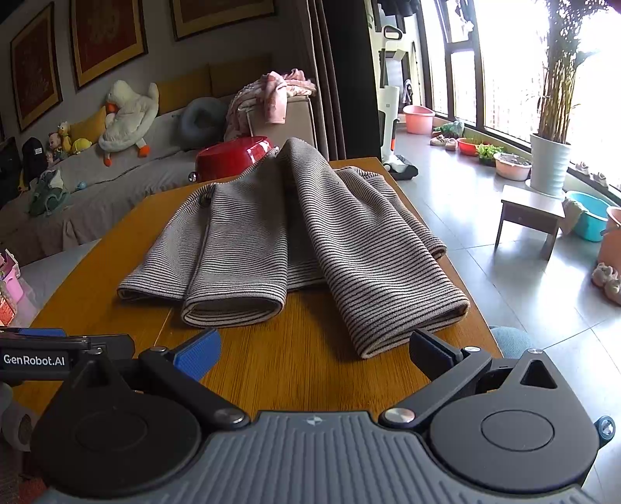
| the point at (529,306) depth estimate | 0.83 m |
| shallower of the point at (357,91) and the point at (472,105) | the point at (357,91) |
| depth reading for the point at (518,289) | 0.91 m |
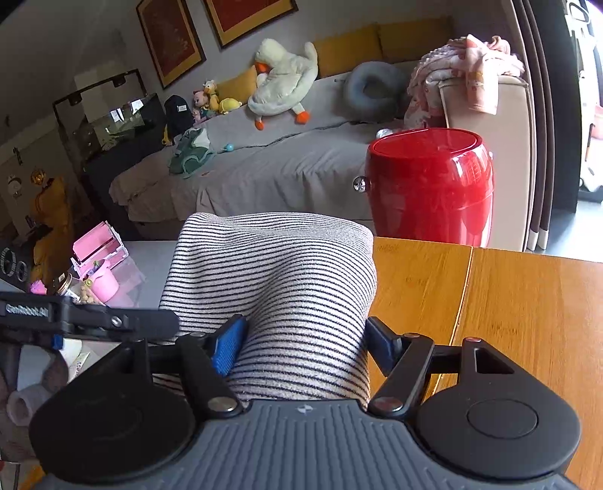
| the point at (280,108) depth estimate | 1.40 m |
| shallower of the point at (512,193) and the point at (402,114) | the point at (512,193) |
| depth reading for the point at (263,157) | 1.18 m |
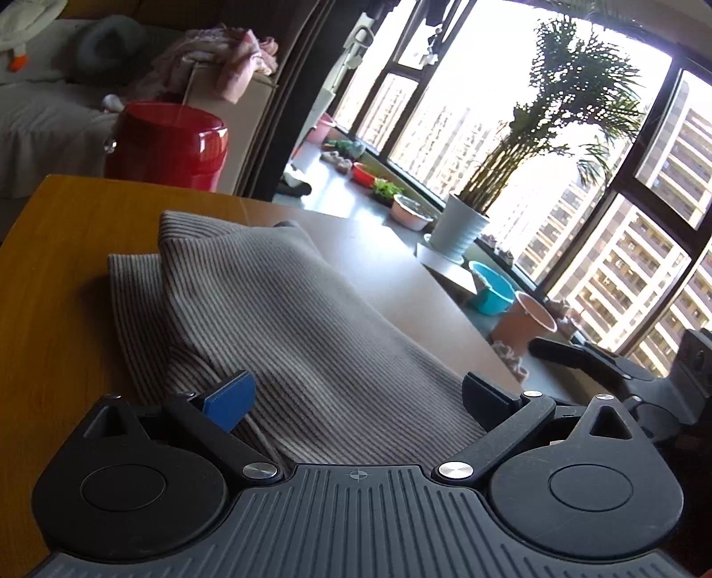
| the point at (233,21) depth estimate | 1.03 m |
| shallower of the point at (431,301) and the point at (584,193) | the point at (431,301) |
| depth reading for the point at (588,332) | 1.71 m |
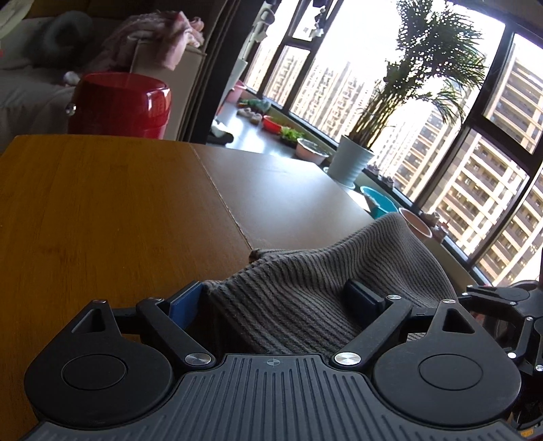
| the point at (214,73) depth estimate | 1.15 m |
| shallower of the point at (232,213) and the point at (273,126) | the point at (232,213) |
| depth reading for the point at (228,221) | 0.24 m |
